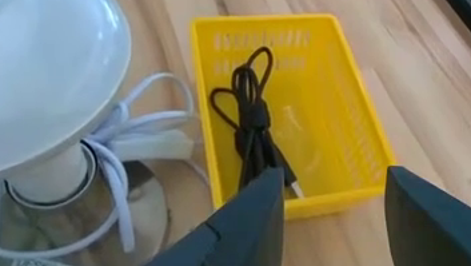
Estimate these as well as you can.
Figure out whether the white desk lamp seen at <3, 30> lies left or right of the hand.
The answer is left.
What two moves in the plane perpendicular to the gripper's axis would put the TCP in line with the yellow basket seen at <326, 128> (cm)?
It's 1.2 cm right and 7.7 cm down in the gripper's frame.
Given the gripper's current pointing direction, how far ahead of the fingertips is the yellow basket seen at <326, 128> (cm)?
The yellow basket seen at <326, 128>: 21.7 cm.
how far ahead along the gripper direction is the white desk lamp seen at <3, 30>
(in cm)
3.3 cm.
